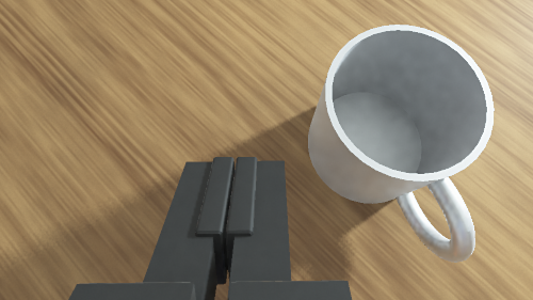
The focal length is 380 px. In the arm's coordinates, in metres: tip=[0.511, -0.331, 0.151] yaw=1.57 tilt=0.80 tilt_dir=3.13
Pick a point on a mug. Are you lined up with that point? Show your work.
Mug: pixel (403, 127)
Spot straight below the gripper: (250, 211)
Error right in the picture ≈ 0.099 m
Error up in the picture ≈ 0.050 m
Picture right, in the arm's axes = (cos(yaw), sin(yaw)) = (cos(1.57), sin(1.57)) = (0.001, 1.000)
Picture up, in the arm's axes = (-sin(yaw), cos(yaw)) = (-1.000, 0.001)
Move = error right · picture right + error up · picture up = 0.099 · (0.001, 1.000) + 0.050 · (-1.000, 0.001) = (-0.050, 0.099) m
Goal = tip + move = (0.511, -0.331) + (-0.050, 0.099) = (0.461, -0.232) m
Length of the move = √((-0.050)² + 0.099²) = 0.111 m
Lined up (within 0.02 m)? 0.111 ≥ 0.02, so no
